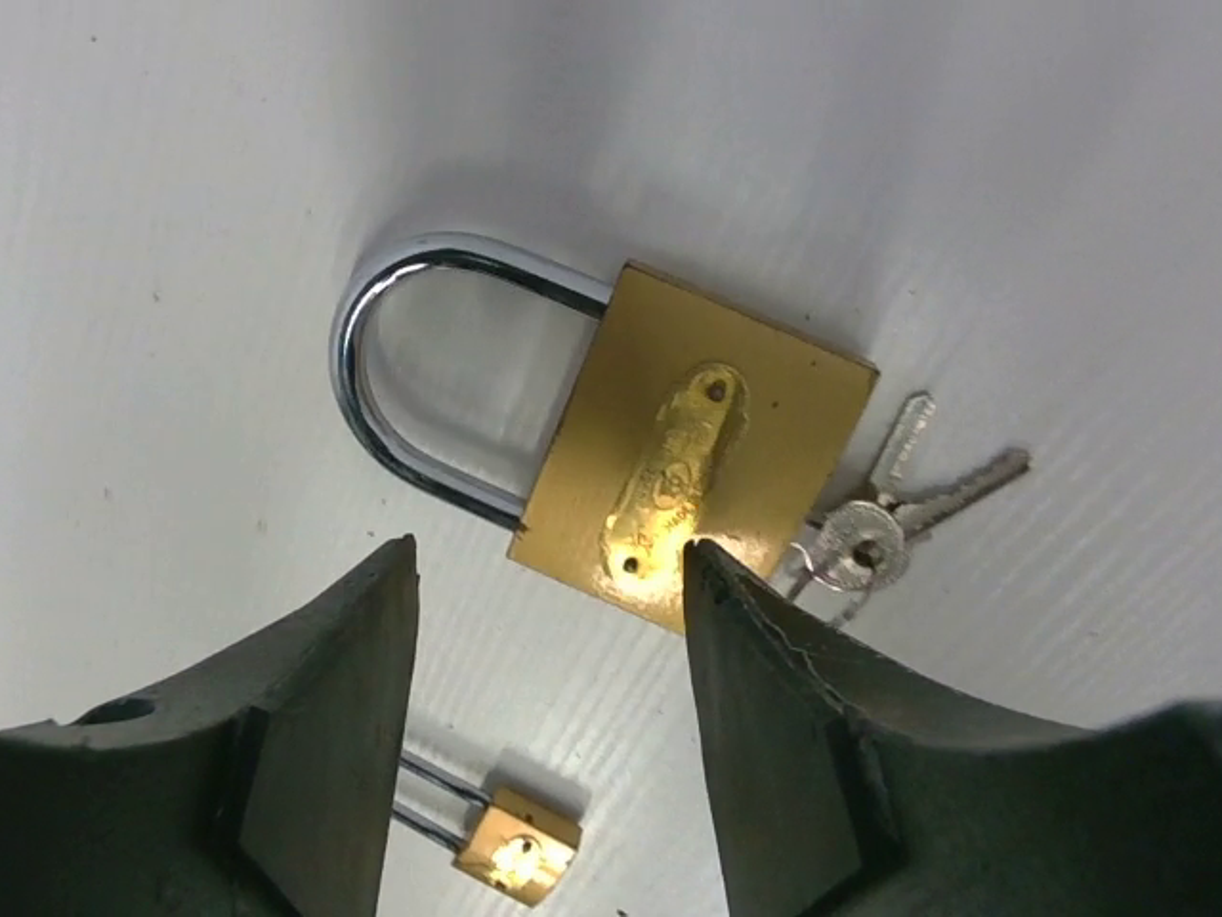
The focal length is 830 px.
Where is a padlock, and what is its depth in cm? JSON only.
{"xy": [715, 405], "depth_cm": 14.8}
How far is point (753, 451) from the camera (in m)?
0.150
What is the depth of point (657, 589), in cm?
16.5
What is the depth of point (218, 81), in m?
0.160
